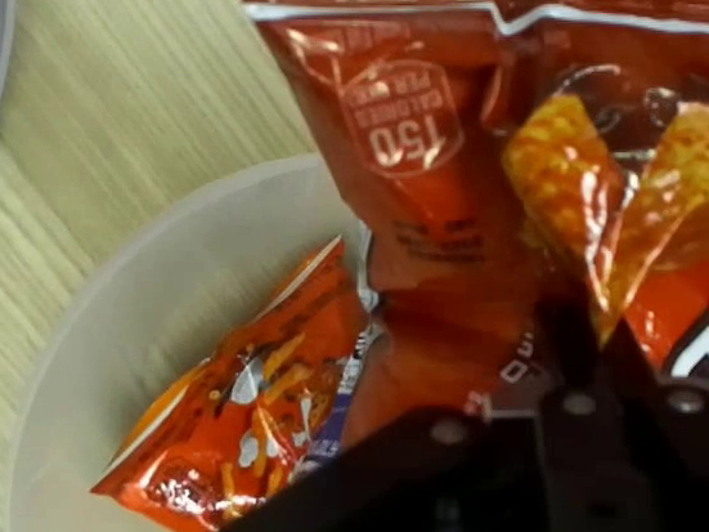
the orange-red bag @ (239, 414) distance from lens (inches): 12.5
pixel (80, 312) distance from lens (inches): 11.9
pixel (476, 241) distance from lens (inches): 6.1
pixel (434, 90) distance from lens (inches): 5.6
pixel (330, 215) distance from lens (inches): 13.8
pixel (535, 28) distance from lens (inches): 5.4
